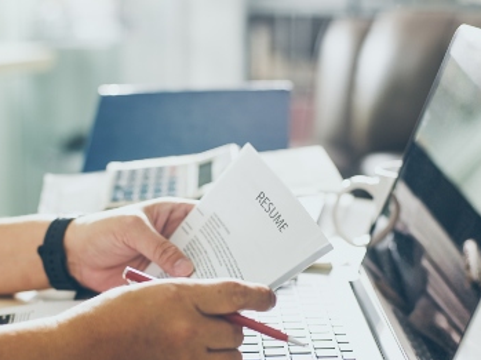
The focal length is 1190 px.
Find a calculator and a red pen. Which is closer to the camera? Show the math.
Calculator: at (166, 175), depth ≈ 127.8 cm
Red pen: at (230, 317), depth ≈ 83.4 cm
Compare the depths: 83.4 < 127.8
Answer: red pen
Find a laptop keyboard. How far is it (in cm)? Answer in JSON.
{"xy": [292, 359], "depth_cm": 90.3}
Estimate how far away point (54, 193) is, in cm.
131.5
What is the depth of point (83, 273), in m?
1.053
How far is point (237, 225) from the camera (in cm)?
93.6
